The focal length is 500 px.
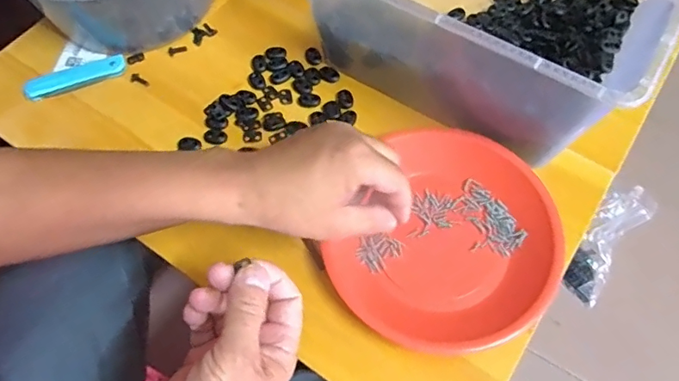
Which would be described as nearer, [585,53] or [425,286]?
[425,286]

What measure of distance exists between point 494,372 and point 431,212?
139 millimetres

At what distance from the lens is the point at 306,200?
329mm

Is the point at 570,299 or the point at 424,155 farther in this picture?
the point at 570,299

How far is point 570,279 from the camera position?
923mm

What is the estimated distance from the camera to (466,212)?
44.3 centimetres

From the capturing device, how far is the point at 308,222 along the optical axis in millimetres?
334

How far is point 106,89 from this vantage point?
20.29 inches

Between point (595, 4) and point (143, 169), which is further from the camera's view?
point (595, 4)

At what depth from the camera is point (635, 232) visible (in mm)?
1479

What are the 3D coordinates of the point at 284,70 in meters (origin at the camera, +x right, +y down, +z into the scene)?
(-0.057, -0.124, 0.518)

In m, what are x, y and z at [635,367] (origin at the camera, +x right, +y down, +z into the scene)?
(0.695, 0.416, 1.179)

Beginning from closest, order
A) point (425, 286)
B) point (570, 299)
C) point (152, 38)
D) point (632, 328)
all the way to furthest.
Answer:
point (425, 286) → point (152, 38) → point (632, 328) → point (570, 299)

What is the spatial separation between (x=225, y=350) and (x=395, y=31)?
0.372 m

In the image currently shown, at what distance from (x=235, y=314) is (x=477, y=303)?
0.205 m

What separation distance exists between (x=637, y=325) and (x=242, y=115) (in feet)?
3.928

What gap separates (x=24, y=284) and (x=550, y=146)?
517 mm

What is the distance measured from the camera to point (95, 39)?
1.754ft

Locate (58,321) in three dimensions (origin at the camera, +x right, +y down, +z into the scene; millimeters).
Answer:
(-283, 131, 503)

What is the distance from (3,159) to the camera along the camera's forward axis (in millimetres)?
311

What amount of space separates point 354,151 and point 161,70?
29.9cm

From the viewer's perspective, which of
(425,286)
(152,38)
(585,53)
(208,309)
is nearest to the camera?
(208,309)

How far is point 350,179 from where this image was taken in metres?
0.332
